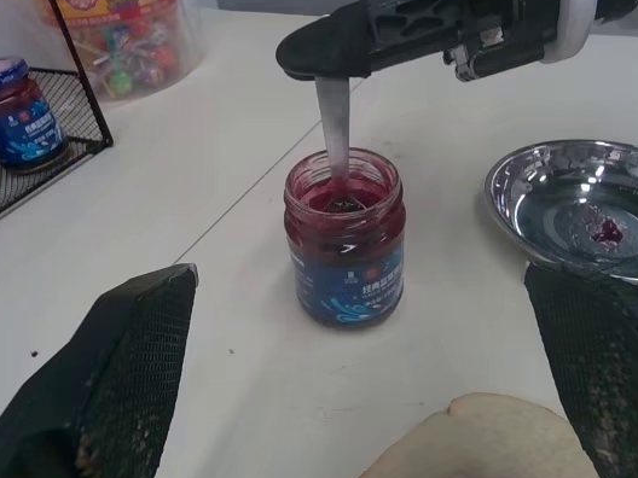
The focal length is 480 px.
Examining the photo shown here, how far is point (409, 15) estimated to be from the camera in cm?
18.1

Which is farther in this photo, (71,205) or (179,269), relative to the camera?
(71,205)

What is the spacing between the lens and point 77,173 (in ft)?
1.301

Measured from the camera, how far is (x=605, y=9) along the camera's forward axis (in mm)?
181

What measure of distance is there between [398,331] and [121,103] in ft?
1.330

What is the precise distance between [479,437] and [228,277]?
0.533 feet

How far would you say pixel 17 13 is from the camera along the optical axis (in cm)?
47.5

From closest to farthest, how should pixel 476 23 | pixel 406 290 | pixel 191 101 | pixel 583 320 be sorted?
pixel 583 320 → pixel 476 23 → pixel 406 290 → pixel 191 101

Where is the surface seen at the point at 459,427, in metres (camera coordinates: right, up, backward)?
(0.056, -0.075, -0.188)

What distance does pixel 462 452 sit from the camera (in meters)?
0.180

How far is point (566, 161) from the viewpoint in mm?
311

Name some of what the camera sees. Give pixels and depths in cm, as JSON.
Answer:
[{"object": "glossy dark red jam", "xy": [369, 197], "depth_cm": 21.8}, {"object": "spoon", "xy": [334, 135], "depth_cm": 20.8}]

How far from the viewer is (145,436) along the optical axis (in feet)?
0.239

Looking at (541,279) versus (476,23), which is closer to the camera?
(541,279)

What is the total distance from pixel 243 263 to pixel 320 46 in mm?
147

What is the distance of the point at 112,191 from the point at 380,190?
0.800 ft

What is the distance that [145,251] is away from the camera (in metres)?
0.310

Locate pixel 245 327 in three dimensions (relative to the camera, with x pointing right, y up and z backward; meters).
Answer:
(-0.039, -0.047, -0.254)
